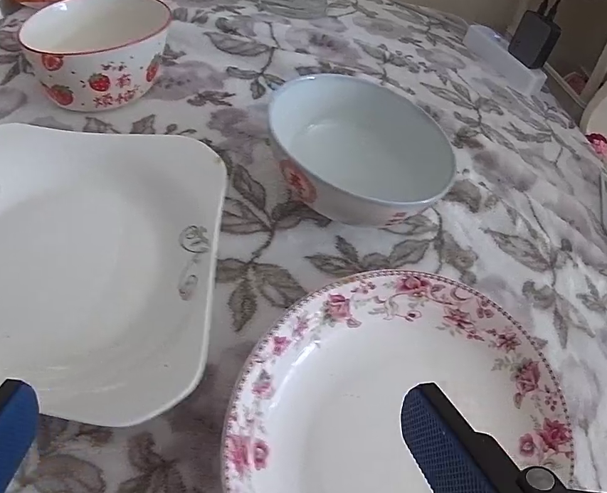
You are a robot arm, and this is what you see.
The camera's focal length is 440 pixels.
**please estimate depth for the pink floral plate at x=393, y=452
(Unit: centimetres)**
approximately 18.8cm

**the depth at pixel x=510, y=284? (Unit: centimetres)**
approximately 27.5cm

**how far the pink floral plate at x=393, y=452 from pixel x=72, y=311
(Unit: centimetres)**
approximately 16.9cm

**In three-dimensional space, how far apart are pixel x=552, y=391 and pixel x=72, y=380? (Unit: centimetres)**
approximately 24.2cm

